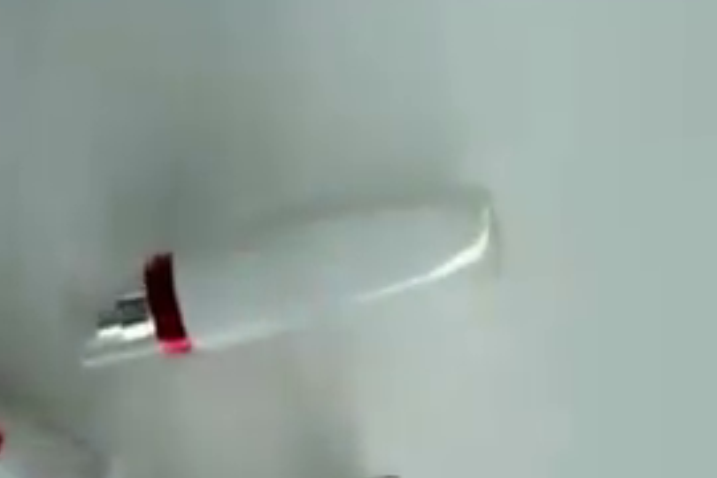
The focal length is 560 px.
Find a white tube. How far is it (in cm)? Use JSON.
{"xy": [304, 272], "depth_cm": 19.7}
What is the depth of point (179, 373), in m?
0.233
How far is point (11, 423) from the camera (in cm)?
20.7
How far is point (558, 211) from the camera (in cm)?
23.6
